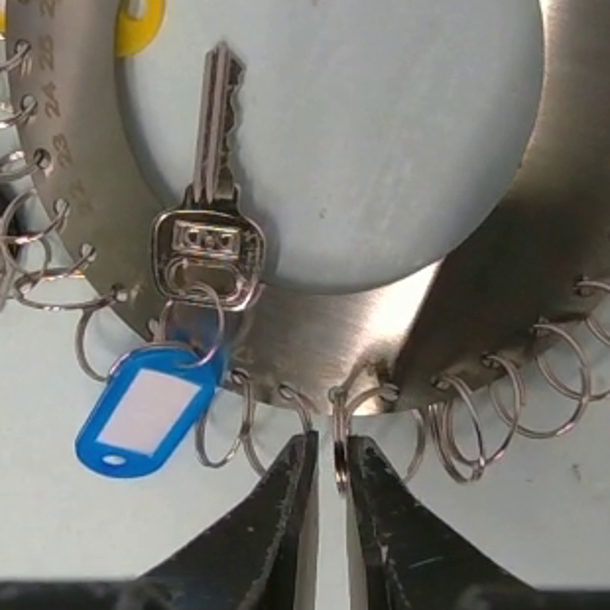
(1) With 12 o'clock as straight ahead, which is closer to the direction of the silver key located at (207, 250) for a viewer at the camera looking where it looks: 9 o'clock or 3 o'clock?
Solution: 9 o'clock
(2) Which way should the gripper drift, left or right, to steer clear of the silver key located at (207, 250)?
Solution: right
(3) Would you need to subtract from the blue key located at (160, 390)'s x-coordinate to reach the centre's x?
Solution: no
